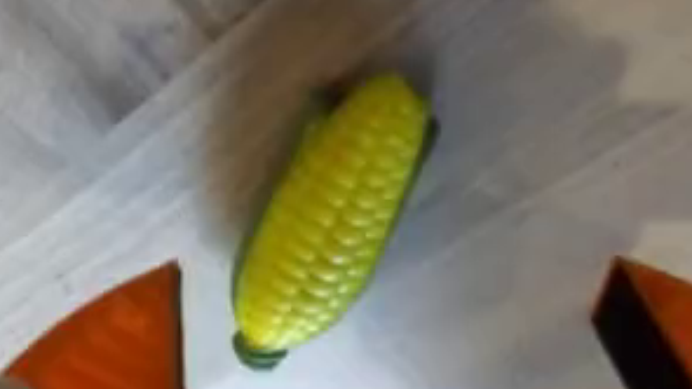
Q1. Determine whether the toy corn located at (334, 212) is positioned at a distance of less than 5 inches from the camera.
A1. No

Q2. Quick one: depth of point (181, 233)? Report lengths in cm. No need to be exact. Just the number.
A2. 25

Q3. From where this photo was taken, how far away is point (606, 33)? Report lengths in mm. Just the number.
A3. 241

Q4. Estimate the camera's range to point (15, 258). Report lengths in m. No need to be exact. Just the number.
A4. 0.25

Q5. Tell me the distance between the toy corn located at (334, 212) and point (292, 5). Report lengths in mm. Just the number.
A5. 55

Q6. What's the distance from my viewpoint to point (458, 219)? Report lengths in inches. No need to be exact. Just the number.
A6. 10

